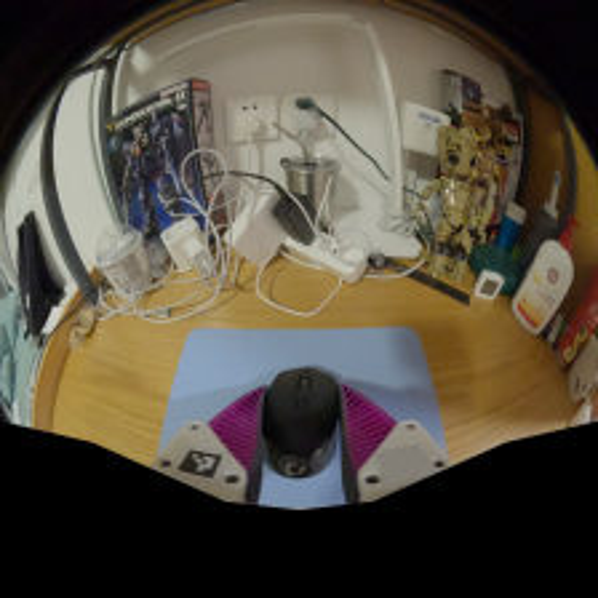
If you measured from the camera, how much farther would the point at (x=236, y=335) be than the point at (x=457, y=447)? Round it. 11 cm
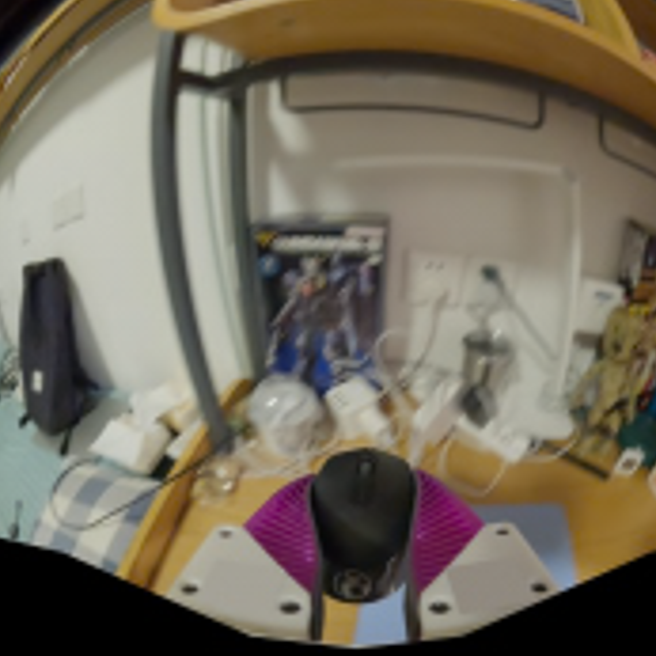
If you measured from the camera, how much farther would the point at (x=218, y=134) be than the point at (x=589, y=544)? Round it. 21 cm
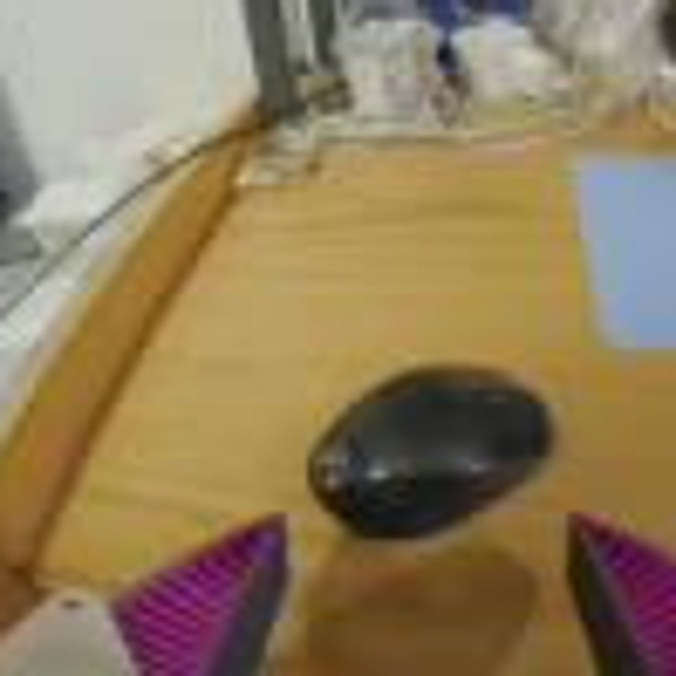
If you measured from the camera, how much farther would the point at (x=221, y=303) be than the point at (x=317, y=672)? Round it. 15 cm
